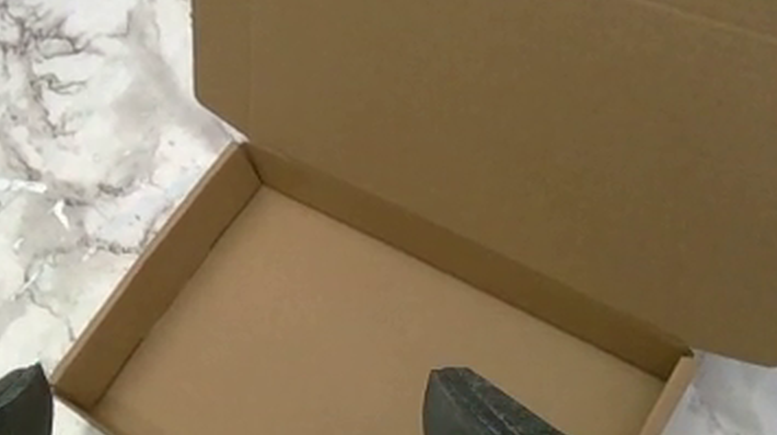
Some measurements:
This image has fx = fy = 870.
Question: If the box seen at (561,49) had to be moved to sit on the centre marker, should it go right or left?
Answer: left

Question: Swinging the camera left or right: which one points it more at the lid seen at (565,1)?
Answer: right

